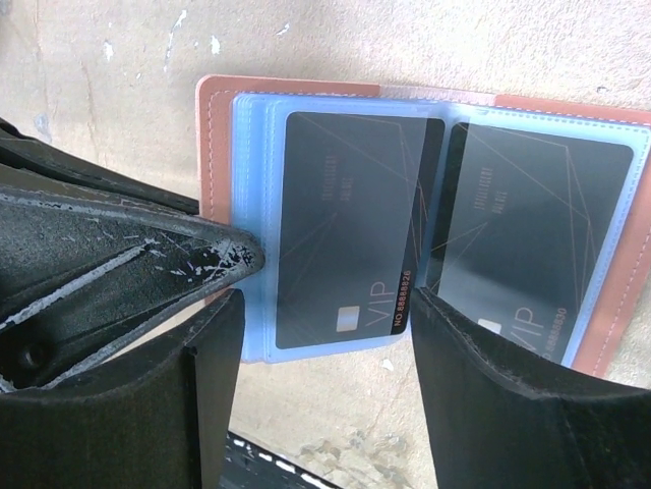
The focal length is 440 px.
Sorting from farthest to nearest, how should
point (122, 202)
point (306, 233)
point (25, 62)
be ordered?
1. point (25, 62)
2. point (306, 233)
3. point (122, 202)

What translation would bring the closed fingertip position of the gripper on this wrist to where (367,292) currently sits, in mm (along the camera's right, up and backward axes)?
(15, 0, -13)

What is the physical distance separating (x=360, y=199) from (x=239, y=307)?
0.05m

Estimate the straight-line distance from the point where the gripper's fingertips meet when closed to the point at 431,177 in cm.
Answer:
5.5

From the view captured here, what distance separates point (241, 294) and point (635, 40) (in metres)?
0.14

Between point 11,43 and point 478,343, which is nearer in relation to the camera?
point 478,343

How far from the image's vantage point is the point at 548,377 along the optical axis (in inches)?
2.89

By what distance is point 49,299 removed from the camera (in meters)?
0.12

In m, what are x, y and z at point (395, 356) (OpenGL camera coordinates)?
(0.032, -0.052, -0.204)

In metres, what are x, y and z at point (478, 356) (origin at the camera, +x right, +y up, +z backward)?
(0.031, -0.022, -0.087)

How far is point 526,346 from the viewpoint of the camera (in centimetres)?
16.0

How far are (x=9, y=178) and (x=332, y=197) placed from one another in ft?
0.29

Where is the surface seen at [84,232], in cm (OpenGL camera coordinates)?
(-6.7, 0.3, -12.4)

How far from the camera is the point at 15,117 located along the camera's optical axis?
0.943 ft

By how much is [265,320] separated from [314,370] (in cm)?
9.0

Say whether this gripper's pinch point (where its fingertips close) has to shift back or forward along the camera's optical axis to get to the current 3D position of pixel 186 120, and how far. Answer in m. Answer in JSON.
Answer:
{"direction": "forward", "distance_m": 0.068}

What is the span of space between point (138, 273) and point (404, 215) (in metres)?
0.09

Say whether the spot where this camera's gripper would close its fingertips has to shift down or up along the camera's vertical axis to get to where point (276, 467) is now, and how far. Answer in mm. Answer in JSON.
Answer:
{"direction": "down", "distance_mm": 121}

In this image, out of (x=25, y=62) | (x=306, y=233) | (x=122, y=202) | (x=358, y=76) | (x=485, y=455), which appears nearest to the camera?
(x=485, y=455)

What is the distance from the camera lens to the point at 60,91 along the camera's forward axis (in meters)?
0.26

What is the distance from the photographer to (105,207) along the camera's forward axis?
0.394 ft

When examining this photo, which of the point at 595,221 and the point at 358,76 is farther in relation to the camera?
the point at 358,76

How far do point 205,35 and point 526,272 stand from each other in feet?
0.54

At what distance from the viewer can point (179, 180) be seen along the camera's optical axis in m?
0.23

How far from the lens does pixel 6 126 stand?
136 mm

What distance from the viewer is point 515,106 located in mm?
145

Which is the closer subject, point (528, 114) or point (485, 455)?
point (485, 455)
